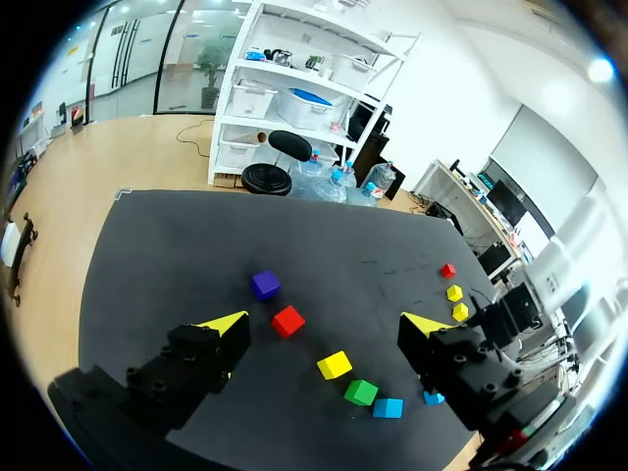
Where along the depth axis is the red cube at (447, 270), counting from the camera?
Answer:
1.6 ft
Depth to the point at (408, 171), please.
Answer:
8.2 ft
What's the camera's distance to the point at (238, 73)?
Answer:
3.7 ft
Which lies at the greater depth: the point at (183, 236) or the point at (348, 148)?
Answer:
the point at (348, 148)
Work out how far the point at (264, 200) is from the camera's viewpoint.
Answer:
1.4 ft
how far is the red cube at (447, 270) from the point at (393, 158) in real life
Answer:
7.2 ft
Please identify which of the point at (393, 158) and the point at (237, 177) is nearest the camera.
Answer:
the point at (237, 177)
